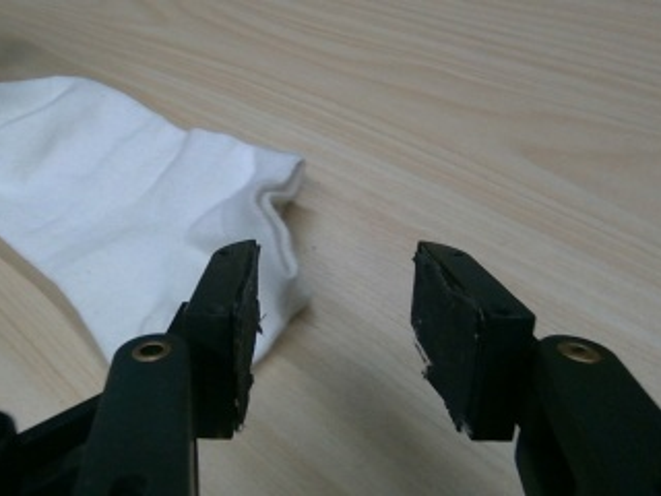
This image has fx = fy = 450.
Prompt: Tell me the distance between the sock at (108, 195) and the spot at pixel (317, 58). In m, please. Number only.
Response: 0.117

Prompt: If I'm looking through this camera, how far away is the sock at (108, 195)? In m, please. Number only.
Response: 0.173

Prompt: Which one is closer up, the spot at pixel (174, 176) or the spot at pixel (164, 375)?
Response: spot at pixel (164, 375)

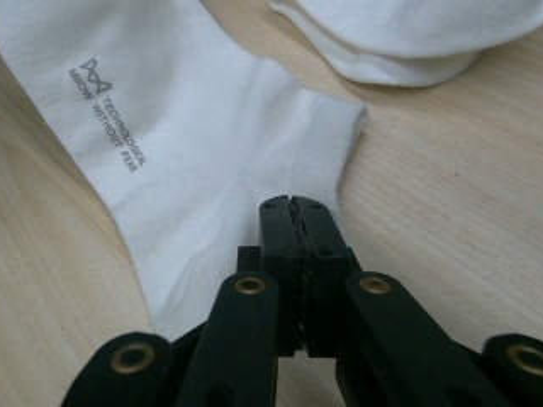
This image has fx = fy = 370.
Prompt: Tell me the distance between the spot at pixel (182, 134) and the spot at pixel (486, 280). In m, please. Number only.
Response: 0.103

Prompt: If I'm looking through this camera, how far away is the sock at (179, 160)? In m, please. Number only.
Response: 0.119

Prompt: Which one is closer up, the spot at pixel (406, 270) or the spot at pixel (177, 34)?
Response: spot at pixel (406, 270)

